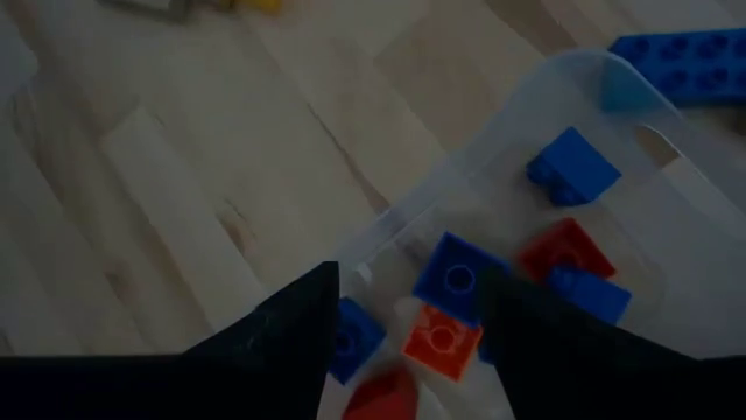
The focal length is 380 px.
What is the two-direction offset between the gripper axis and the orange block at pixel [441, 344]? Right by 2.2 cm, then down by 7.5 cm
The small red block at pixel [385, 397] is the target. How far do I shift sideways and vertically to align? Left by 0.6 cm, then down by 9.4 cm
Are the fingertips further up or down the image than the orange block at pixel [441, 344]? Up
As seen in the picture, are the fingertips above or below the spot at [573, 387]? Above
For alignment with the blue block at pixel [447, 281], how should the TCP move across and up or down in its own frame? Right by 2.1 cm, then down by 3.3 cm
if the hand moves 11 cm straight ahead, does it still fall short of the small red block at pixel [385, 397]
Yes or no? No
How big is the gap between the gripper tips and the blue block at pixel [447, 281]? Roughly 6.4 cm
